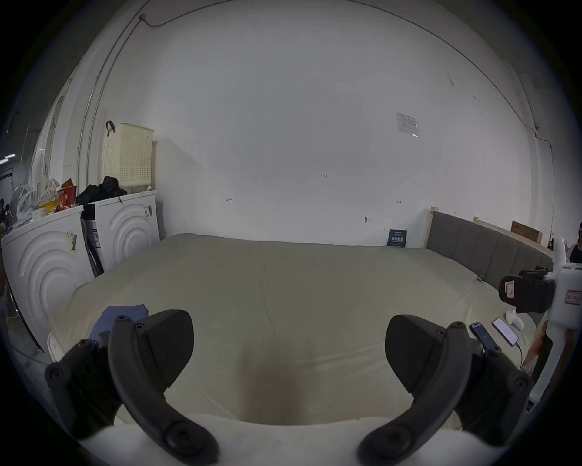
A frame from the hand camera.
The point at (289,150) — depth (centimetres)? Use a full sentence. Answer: The point at (289,150) sits 107.3 centimetres from the camera.
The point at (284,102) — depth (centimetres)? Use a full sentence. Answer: The point at (284,102) sits 97.6 centimetres from the camera.
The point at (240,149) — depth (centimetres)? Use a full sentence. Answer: The point at (240,149) sits 107.2 centimetres from the camera.
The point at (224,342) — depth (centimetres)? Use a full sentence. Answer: The point at (224,342) sits 36.1 centimetres from the camera.
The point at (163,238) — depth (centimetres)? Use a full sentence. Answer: The point at (163,238) sits 125.4 centimetres from the camera.
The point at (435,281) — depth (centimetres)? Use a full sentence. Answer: The point at (435,281) sits 63.8 centimetres from the camera.
